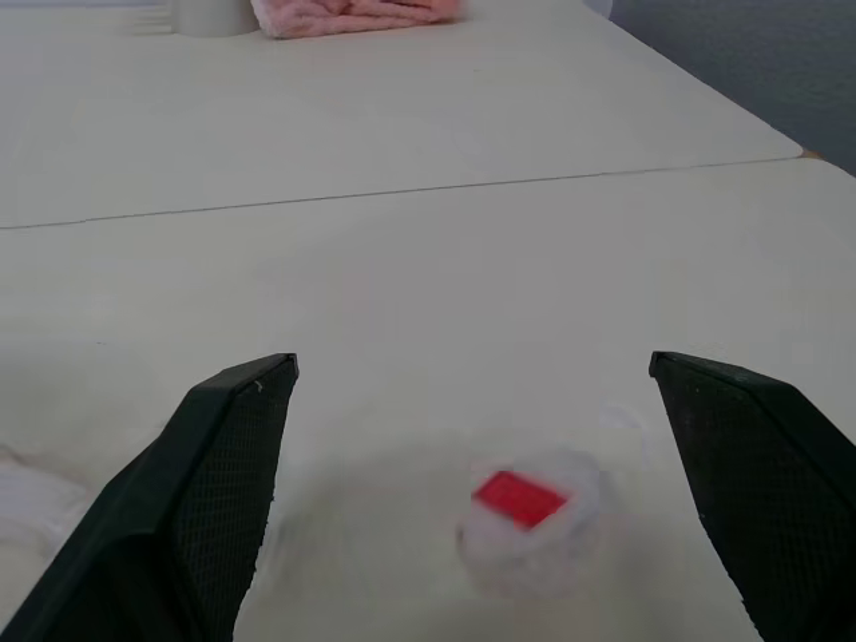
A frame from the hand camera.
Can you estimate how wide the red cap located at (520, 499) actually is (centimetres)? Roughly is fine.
1 centimetre.
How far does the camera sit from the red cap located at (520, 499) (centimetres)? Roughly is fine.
13 centimetres.
